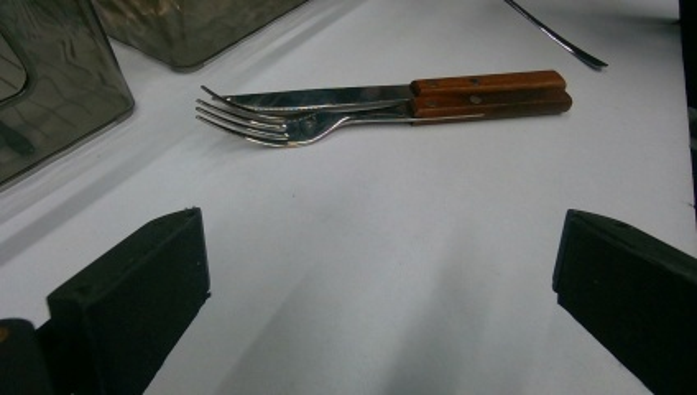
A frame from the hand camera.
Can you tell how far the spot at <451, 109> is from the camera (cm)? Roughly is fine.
19 centimetres
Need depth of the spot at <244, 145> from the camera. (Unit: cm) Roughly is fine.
17 centimetres
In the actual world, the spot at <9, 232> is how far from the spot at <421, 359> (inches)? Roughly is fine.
6 inches
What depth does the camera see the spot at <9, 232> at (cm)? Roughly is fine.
13 centimetres
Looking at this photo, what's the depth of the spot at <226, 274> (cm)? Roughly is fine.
13 centimetres
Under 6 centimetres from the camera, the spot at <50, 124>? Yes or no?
no
